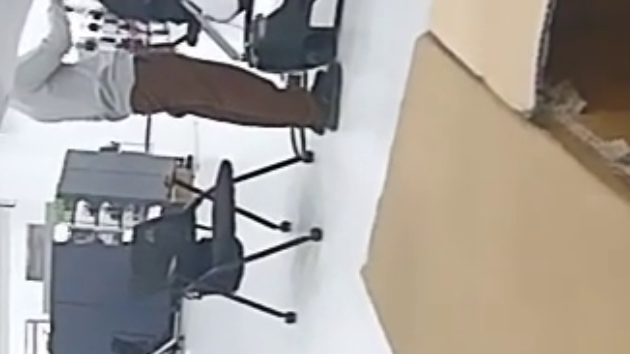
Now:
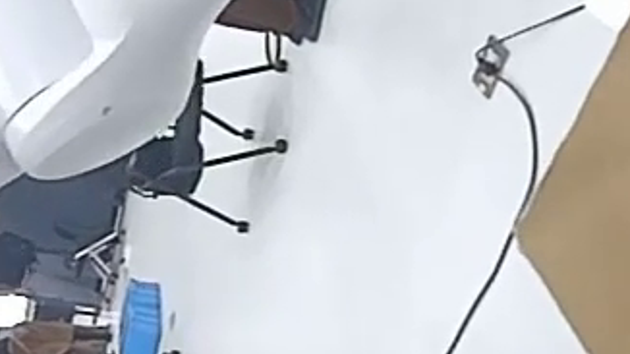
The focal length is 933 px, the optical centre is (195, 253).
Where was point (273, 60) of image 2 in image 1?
[299, 152]
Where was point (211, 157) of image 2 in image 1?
[251, 252]
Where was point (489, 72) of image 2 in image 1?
hidden
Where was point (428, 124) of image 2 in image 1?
hidden
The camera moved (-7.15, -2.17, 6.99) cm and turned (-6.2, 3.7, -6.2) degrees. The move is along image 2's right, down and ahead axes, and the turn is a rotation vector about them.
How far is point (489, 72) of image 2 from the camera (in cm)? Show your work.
Same point in image 1: hidden, so can't triangulate
Depth by eye ≈ 206.8 cm
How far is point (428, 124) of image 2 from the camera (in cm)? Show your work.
Same point in image 1: hidden, so can't triangulate
Depth by eye ≈ 235.1 cm
